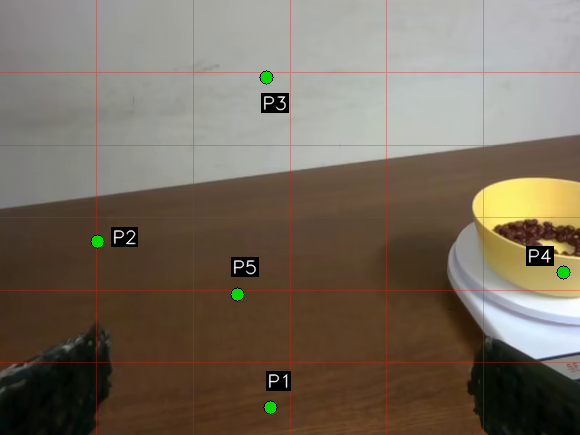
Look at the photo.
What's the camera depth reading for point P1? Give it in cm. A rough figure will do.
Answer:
27
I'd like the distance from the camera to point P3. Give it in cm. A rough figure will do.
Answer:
56
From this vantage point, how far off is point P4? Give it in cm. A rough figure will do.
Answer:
26
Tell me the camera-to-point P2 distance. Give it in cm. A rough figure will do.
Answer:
50
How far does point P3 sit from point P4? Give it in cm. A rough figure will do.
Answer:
44
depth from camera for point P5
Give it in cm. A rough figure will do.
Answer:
38
